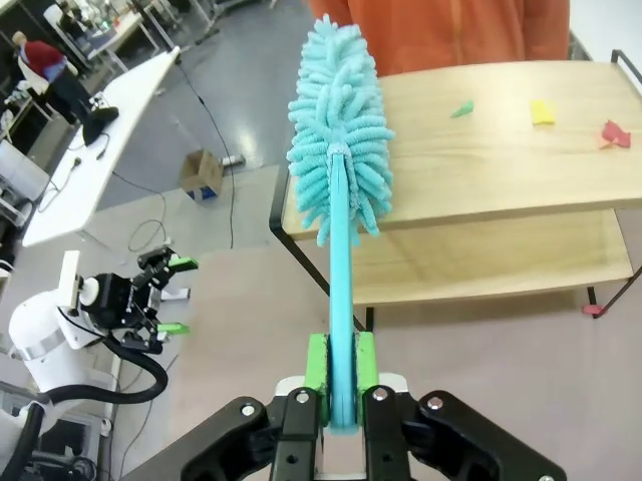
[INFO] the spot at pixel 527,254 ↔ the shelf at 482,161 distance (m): 0.19
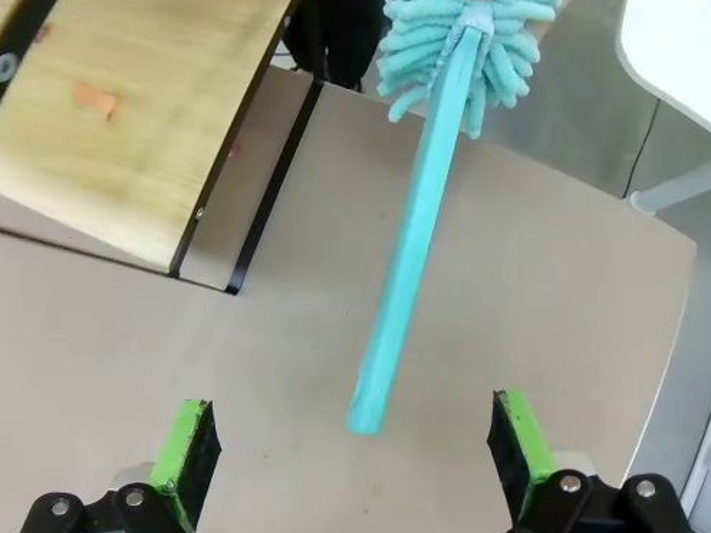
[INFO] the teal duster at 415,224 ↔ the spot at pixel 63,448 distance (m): 0.41
